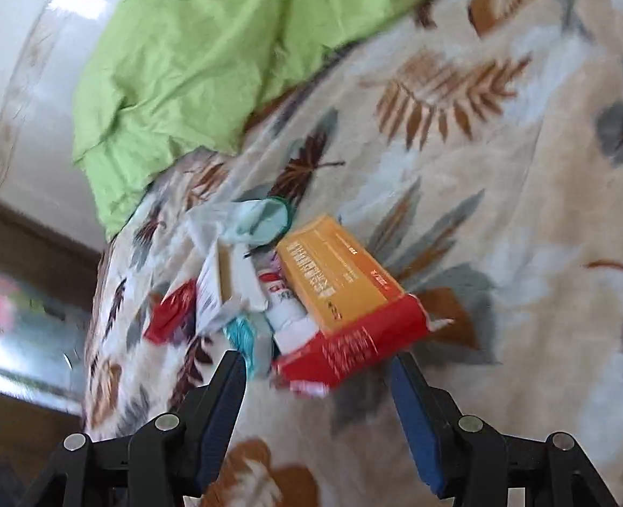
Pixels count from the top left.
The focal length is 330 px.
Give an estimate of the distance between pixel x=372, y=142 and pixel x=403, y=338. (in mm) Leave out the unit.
189
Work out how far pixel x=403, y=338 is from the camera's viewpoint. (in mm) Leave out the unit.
142
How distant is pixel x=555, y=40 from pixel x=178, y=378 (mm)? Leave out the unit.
474
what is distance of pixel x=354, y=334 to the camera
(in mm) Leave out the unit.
142
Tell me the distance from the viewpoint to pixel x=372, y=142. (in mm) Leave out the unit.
274
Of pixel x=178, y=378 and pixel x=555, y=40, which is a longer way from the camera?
pixel x=178, y=378
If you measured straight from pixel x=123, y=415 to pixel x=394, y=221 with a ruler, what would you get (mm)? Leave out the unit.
395
